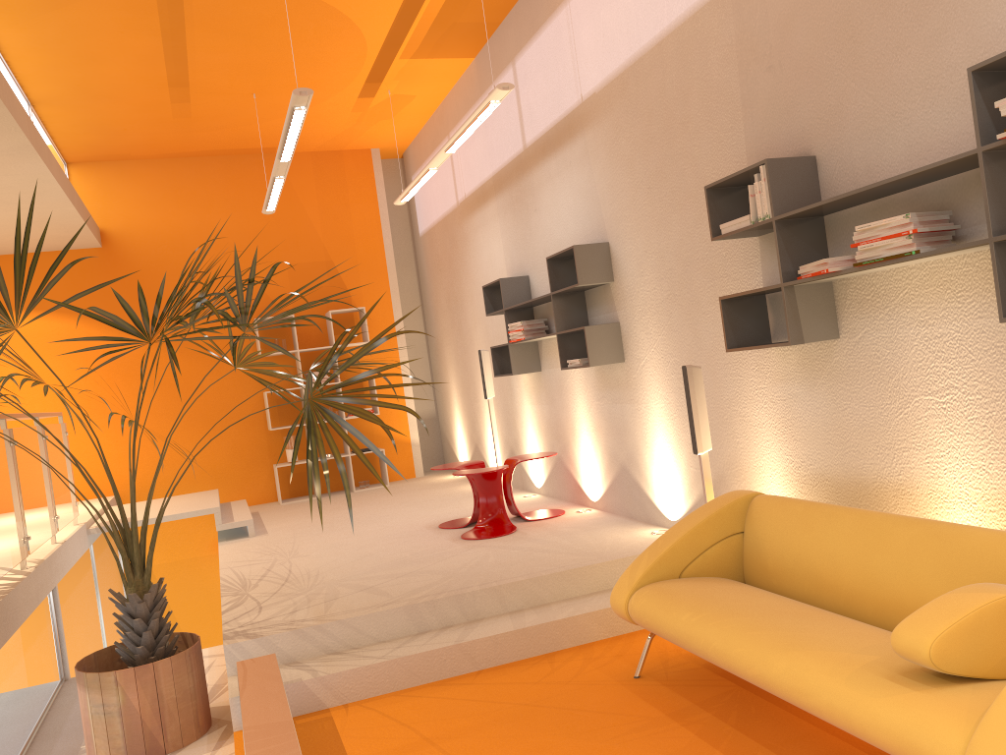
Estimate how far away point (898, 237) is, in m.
3.12
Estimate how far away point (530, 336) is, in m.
6.85
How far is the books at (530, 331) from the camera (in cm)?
684.7
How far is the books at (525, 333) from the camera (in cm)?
684.5
